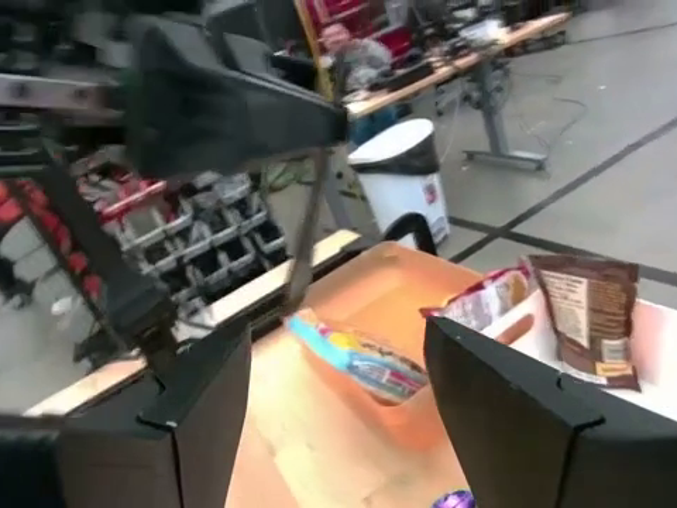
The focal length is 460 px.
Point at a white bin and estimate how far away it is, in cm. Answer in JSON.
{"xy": [392, 162], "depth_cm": 208.4}
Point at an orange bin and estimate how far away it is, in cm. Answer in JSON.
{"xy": [395, 280], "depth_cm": 63.6}
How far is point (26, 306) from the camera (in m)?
4.016
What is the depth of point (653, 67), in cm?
339.3
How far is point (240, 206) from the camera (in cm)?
227.7
